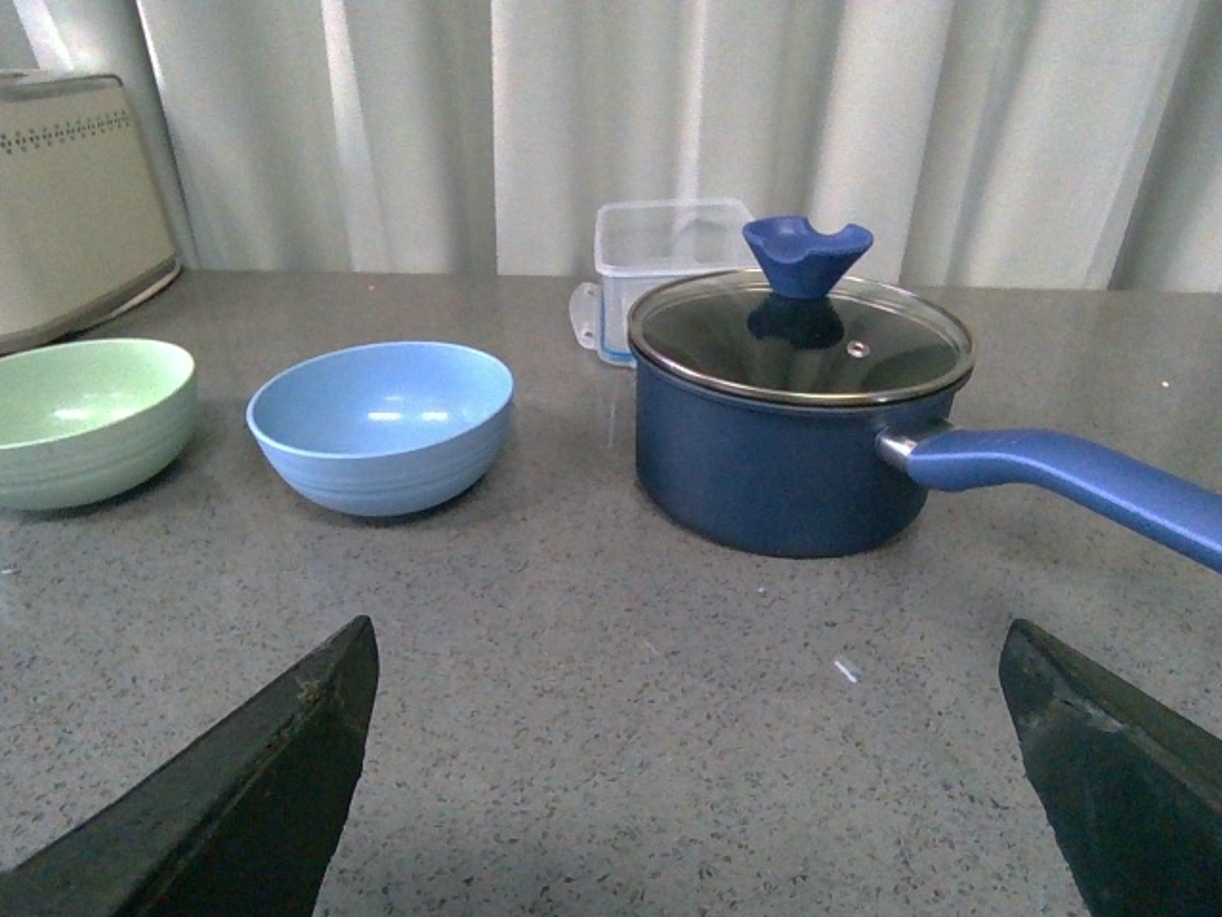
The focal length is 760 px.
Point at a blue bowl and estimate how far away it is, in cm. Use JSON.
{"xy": [375, 428], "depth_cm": 44.7}
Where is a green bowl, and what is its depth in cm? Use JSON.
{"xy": [96, 430], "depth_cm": 36.4}
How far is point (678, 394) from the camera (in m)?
0.35
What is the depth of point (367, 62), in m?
0.65
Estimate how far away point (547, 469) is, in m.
0.44
